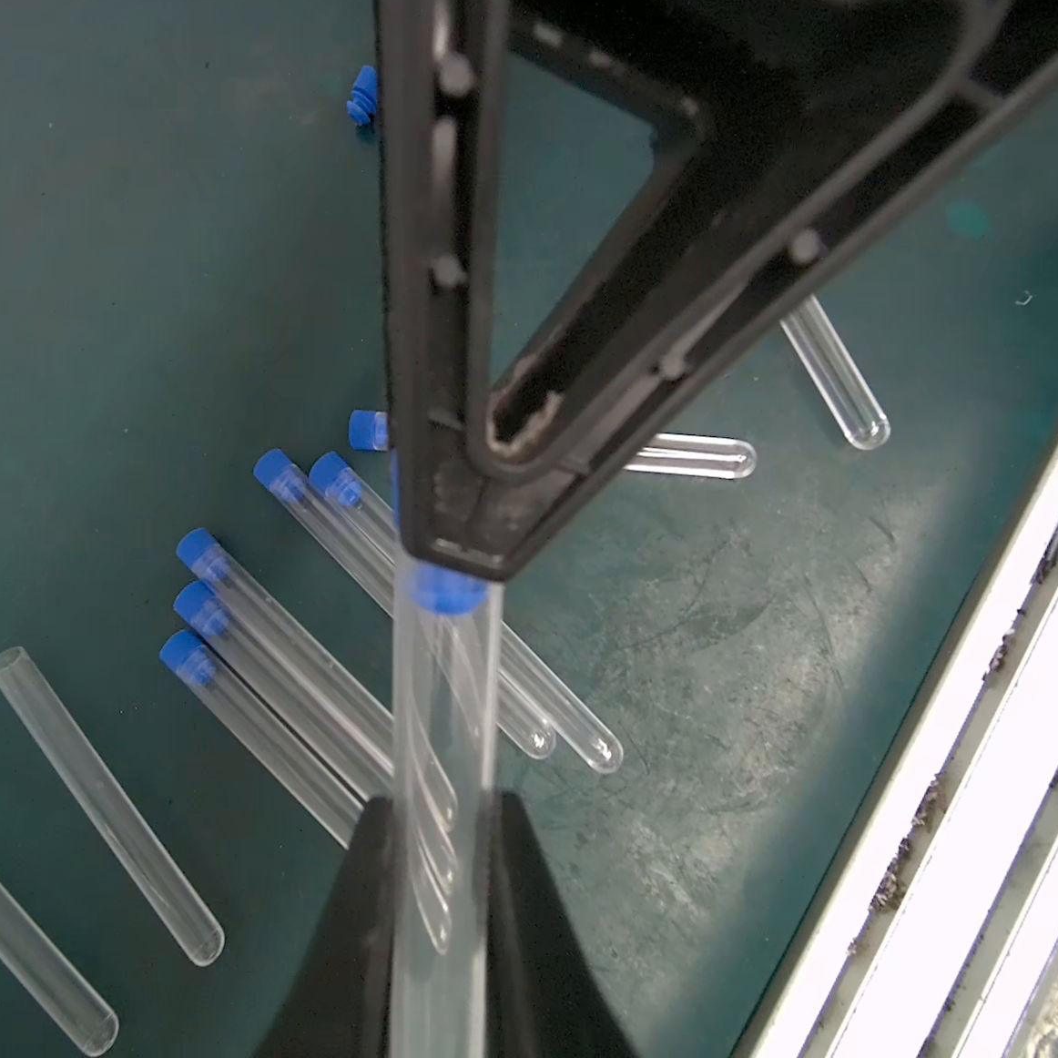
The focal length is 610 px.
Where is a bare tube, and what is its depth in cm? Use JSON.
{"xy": [160, 881], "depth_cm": 24.2}
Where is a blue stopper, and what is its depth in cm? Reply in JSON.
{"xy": [185, 654], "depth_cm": 24.9}
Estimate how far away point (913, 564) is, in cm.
21.7
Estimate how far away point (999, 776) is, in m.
0.20
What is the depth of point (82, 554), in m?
0.27
